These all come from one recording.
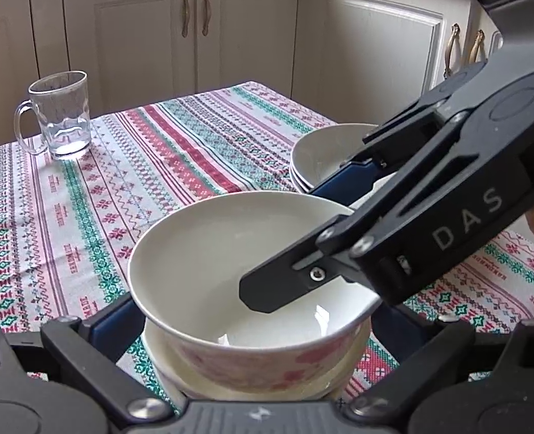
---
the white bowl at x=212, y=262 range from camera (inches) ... 8
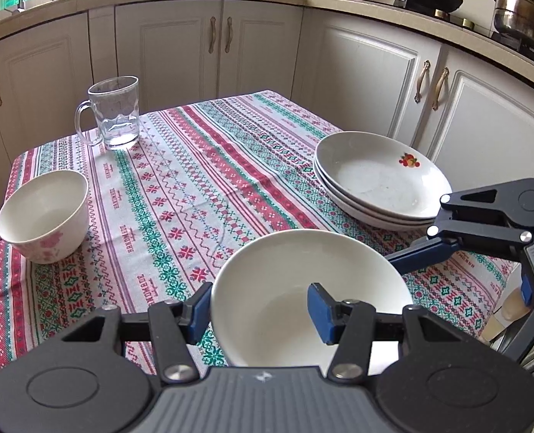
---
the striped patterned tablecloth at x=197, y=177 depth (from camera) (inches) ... 14
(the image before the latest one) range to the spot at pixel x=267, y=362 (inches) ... 5
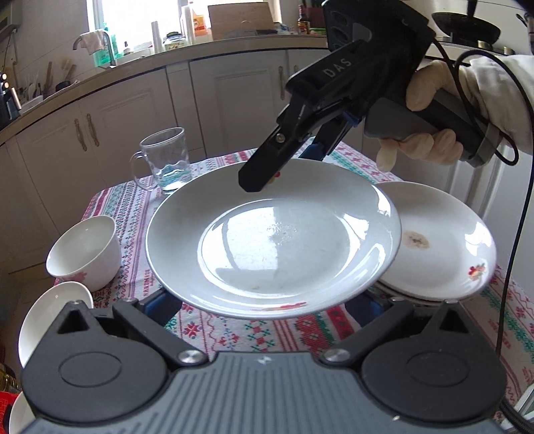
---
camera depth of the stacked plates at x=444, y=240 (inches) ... 9
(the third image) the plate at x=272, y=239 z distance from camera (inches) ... 7
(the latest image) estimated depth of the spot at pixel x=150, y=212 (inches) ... 15
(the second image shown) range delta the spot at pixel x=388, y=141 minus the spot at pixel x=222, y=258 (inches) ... 5
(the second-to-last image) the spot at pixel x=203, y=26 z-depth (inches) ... 33
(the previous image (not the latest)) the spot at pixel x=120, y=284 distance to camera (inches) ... 9
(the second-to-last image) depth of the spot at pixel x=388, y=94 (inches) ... 33
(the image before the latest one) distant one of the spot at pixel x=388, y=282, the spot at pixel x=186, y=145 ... spot at pixel x=186, y=145
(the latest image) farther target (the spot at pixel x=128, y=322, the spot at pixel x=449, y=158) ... spot at pixel x=449, y=158
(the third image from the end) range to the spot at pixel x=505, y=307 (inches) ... 11
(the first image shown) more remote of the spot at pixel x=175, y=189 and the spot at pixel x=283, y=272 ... spot at pixel x=175, y=189
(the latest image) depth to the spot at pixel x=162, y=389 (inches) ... 2
